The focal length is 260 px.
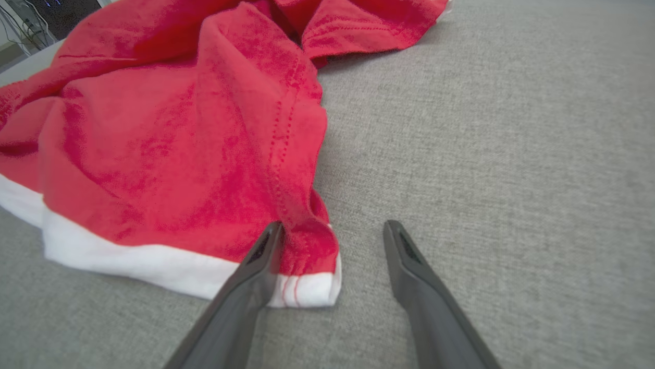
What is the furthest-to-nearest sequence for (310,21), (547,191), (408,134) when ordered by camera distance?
(310,21), (408,134), (547,191)

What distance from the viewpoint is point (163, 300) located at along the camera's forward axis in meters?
0.09

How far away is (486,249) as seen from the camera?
8.1 cm

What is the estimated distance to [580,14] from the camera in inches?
7.29

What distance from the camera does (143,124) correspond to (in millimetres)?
132

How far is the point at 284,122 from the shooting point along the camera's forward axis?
9.9cm

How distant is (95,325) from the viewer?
0.290 ft

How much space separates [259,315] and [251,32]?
0.431 feet

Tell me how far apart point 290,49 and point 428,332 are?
138mm

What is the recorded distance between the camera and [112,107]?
14.5 centimetres

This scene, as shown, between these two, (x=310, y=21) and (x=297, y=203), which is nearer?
(x=297, y=203)

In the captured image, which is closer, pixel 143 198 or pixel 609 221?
pixel 609 221

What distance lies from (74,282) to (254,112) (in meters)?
0.10

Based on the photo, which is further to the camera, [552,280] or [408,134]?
[408,134]

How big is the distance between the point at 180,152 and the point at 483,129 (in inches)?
5.56

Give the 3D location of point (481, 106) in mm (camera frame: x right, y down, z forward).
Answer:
(75, -37, 125)

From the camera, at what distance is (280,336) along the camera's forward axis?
7.7 centimetres

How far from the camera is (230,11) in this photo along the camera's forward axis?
0.448 ft

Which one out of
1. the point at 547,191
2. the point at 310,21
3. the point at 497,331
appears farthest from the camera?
the point at 310,21

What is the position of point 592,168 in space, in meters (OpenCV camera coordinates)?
(0.101, -0.006, 0.093)

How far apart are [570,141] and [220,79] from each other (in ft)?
0.50

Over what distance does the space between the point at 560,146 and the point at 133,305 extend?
17.8cm

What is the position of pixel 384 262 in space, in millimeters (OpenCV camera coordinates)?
(19, 26, 85)
